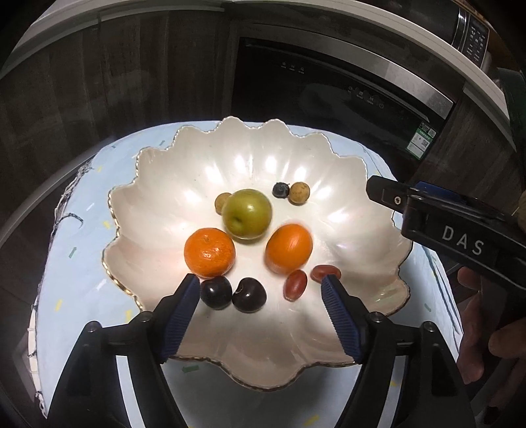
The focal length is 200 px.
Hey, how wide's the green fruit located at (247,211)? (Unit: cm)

4.6

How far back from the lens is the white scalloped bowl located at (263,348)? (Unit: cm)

13.1

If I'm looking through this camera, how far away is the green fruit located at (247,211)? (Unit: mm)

175

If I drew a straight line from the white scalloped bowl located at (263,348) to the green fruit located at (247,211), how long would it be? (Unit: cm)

11.4

